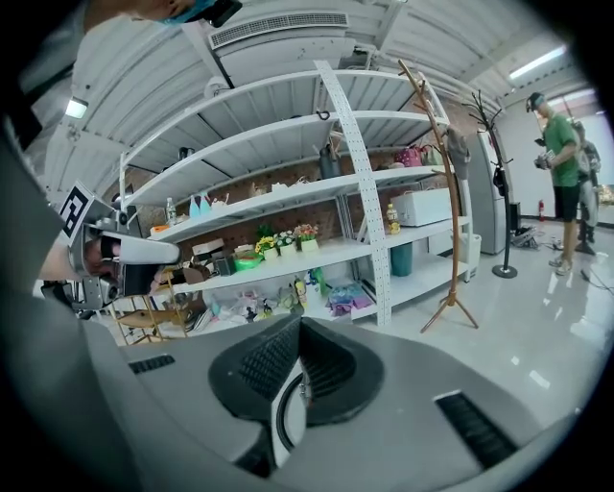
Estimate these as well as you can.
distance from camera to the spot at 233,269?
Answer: 0.920 meters
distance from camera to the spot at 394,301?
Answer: 0.901 meters
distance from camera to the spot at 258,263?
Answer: 1.031 meters
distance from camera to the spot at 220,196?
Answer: 1.390 meters
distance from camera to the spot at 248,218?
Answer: 1.370 meters
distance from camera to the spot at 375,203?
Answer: 0.787 meters
